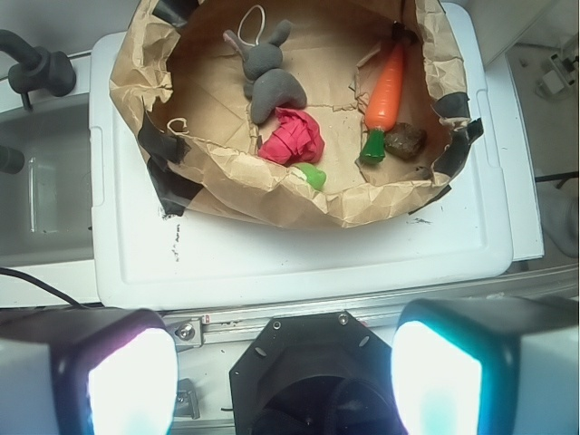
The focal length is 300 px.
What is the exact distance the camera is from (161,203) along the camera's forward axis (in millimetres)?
290

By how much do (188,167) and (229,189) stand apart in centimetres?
3.2

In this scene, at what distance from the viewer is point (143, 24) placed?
0.202 meters

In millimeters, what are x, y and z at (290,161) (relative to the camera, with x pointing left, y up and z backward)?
(-14, 56, -277)

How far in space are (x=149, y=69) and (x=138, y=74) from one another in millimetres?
10

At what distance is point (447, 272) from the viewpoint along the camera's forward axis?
0.285 metres

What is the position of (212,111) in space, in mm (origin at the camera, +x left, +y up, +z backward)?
(64, 111, -300)

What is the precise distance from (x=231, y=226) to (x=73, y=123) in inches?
8.08

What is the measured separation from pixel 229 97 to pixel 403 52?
179mm

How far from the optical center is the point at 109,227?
290mm

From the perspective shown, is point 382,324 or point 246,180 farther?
point 382,324

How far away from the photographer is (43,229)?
298 mm

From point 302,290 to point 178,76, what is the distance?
0.248 meters

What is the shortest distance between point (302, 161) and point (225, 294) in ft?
0.479

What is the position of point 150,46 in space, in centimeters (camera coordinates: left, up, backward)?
(8.9, 12.5, -20.5)

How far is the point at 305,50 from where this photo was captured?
1.000 ft

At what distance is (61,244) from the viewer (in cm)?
29.6

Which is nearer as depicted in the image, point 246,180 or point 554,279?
point 246,180

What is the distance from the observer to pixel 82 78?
0.308 meters

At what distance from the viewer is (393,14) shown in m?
0.242
